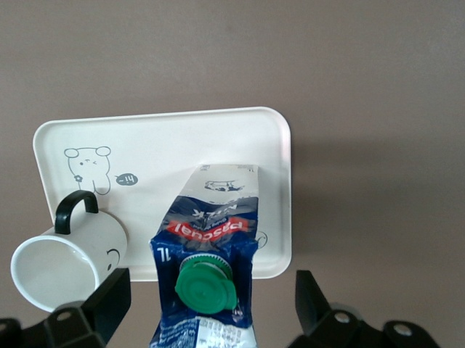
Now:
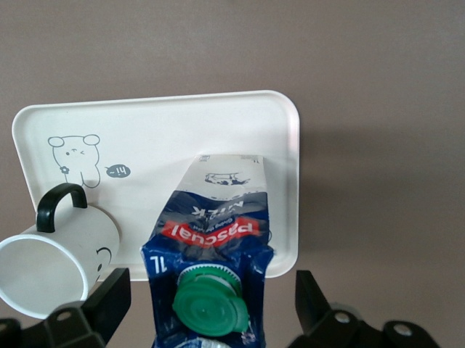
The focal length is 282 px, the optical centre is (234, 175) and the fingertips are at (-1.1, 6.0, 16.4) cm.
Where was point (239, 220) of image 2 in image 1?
[231, 219]
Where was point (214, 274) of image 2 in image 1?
[209, 261]
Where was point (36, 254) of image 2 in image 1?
[54, 253]
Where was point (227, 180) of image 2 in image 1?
[224, 187]
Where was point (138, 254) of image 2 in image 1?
[144, 254]
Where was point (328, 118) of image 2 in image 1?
[317, 131]
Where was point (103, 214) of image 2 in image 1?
[112, 218]
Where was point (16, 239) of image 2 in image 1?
[36, 240]
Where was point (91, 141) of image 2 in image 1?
[102, 152]
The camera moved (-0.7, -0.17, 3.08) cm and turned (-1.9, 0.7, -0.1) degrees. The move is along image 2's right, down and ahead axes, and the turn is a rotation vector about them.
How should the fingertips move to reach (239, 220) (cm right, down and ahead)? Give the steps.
Match in image 1: (231, 219)
Lens distortion: small
Without the rotation = (231, 219) rotated by (1.9, -0.7, 0.1) degrees = (228, 209)
Parallax in x = 228 - 239 = -11 px
Pixels from centre = 228 - 234 = -6 px
Depth = (focal length * move right - pixels from centre * move ahead) / parallax = (282 * (-0.7) - (-6) * 3.08) / (-11) = (-197.4 - (-18.48)) / (-11) = -178.92 / (-11) = 16.3 cm
Right of the camera = (x - centre x) * depth / focal length = (239 - 234) * 16.3 / 282 = 0.3 cm
Down from the camera = (y - centre y) * depth / focal length = (220 - 175) * 16.3 / 282 = 2.6 cm
From the fingertips = (right, down, depth) - fingertips = (0.3, 2.6, 16.3) - (-1.1, 6.0, 16.4) = (1.4, -3.4, -0.1) cm
Between the fingers? no
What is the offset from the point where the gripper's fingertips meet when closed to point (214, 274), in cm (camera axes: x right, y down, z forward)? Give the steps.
Match in image 1: (209, 261)
Lens distortion: small
Without the rotation = (209, 261) rotated by (1.9, -0.7, 0.1) degrees = (206, 251)
Parallax in y = 251 - 274 = -23 px
Pixels from centre = 251 - 175 = 76 px
Depth = (focal length * move down - pixels from centre * move ahead) / parallax = (282 * (-0.17) - 76 * 3.08) / (-23) = (-47.94 - 234.08) / (-23) = -282.02 / (-23) = 12.3 cm
Right of the camera = (x - centre x) * depth / focal length = (214 - 234) * 12.3 / 282 = -0.9 cm
Down from the camera = (y - centre y) * depth / focal length = (274 - 175) * 12.3 / 282 = 4.3 cm
From the fingertips = (right, down, depth) - fingertips = (-0.9, 4.3, 12.3) - (-1.1, 6.0, 16.4) = (0.2, -1.7, -4.1) cm
Between the fingers? no
